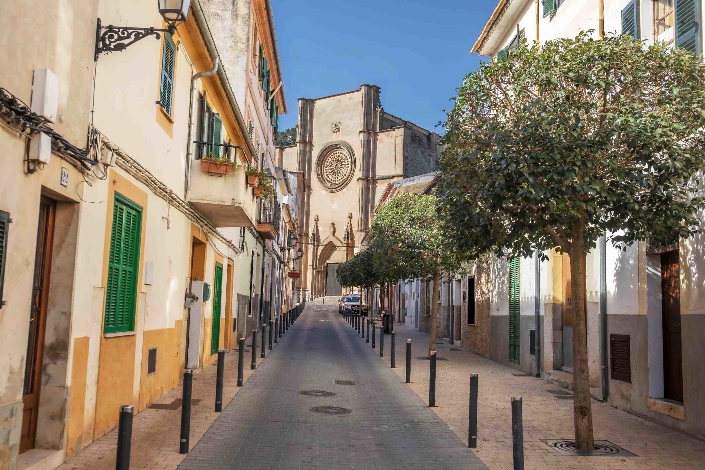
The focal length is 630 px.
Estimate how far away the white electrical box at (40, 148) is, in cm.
510.9
